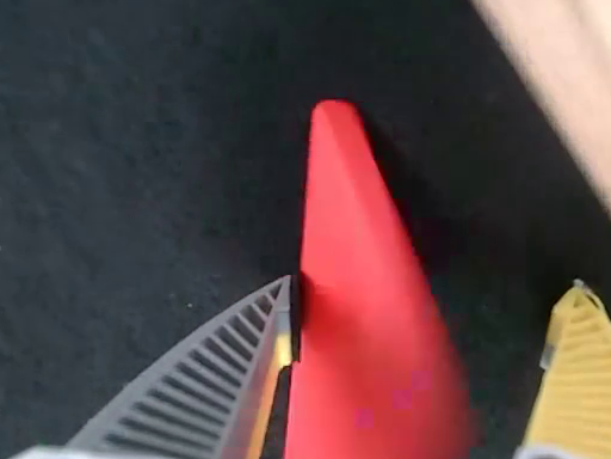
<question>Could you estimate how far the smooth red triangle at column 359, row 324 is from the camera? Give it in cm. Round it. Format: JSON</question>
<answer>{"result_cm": 11}</answer>
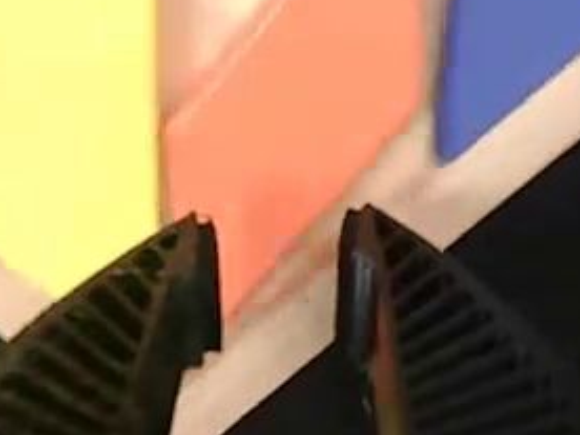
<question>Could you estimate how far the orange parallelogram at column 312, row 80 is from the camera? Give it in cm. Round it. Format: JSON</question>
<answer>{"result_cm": 14}</answer>
